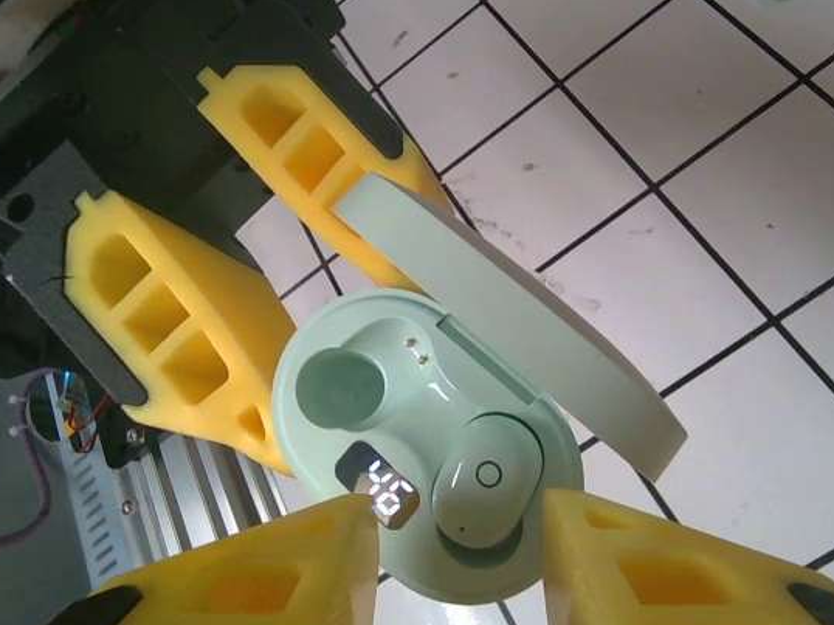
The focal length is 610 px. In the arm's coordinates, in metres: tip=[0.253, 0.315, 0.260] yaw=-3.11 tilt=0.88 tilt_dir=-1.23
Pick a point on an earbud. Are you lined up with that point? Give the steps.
Earbud: at (485, 481)
Going straight down, the gripper lands at: (470, 524)
Offset right in the image ~ 0.002 m
Offset up in the image ~ 0.007 m
Image right, in the arm's axes = (cos(yaw), sin(yaw)) = (cos(-3.11), sin(-3.11)) = (-1.000, -0.032)
Image up, in the arm's axes = (-sin(yaw), cos(yaw)) = (0.032, -1.000)
Move = offset right * image right + offset up * image up = 0.002 * (-1.000, -0.032) + 0.007 * (0.032, -1.000) = (-0.002, -0.007) m
New position = tip + move = (0.253, 0.315) + (-0.002, -0.007) = (0.251, 0.308) m
Length of the move = sqrt((-0.002)**2 + (-0.007)**2) = 0.007 m
Lined up (within 0.02 m)? 0.007 < 0.02, so yes
